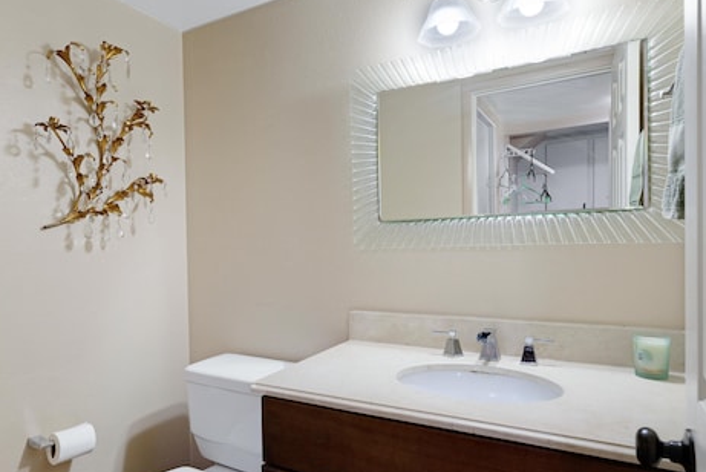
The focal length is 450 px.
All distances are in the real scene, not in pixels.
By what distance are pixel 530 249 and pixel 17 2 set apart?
188 cm

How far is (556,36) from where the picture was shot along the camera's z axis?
1383 millimetres

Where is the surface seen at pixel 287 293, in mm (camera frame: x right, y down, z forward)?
(-276, 239, 1832)

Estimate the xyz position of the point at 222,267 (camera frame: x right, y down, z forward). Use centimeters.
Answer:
(-59, 14, 199)

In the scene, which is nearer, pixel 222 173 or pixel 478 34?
pixel 478 34

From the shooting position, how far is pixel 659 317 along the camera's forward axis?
50.1 inches

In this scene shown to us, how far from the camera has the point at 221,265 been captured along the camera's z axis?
199cm

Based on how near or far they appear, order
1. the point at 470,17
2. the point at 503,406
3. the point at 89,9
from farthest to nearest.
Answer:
the point at 89,9 → the point at 470,17 → the point at 503,406

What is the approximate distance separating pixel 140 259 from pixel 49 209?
1.35 ft

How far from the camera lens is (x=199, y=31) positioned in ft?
6.73

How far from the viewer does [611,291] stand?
1.33m

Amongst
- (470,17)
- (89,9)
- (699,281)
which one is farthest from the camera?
(89,9)

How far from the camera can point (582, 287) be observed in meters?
1.36

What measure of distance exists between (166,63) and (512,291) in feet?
5.77

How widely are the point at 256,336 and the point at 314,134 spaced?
88cm

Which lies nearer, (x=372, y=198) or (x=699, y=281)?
(x=699, y=281)

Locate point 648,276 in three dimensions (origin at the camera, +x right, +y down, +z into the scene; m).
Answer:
(0.82, 0.11, 1.29)

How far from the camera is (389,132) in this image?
5.38ft

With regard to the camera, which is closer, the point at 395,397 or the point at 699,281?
the point at 699,281

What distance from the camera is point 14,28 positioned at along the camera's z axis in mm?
1460

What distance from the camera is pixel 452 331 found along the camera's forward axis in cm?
146

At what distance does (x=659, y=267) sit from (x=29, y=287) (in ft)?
6.44

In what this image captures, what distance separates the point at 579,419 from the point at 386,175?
0.99m
